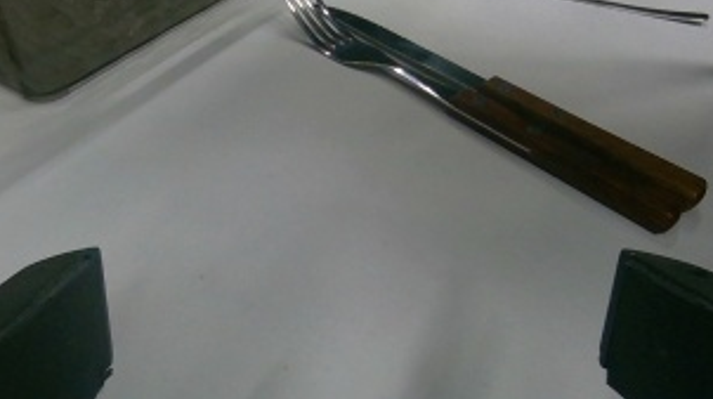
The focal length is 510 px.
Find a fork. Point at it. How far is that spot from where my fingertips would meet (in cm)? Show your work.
Where the fingertips would meet: at (350, 266), depth ≈ 11.4 cm
Fork: at (617, 187), depth ≈ 19.6 cm
Forward = object depth − fingertip depth = 19.6 − 11.4 = 8.2 cm
Right of the fingertips ≈ 11.0 cm
Down from the fingertips ≈ -2.4 cm
Total distance = √(forward² + right² + down²) = √(8.2² + 11.0² + (-2.4)²) = 13.9 cm
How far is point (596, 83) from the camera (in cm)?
26.5
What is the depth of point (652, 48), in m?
0.30
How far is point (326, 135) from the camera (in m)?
0.21
